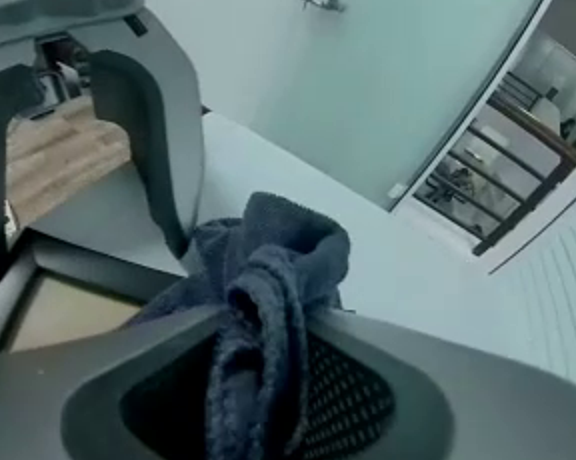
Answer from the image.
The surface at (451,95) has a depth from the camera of 1147 millimetres.
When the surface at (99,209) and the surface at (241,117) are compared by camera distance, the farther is the surface at (241,117).
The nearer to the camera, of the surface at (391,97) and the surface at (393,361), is the surface at (393,361).
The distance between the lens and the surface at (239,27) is 1248 millimetres.
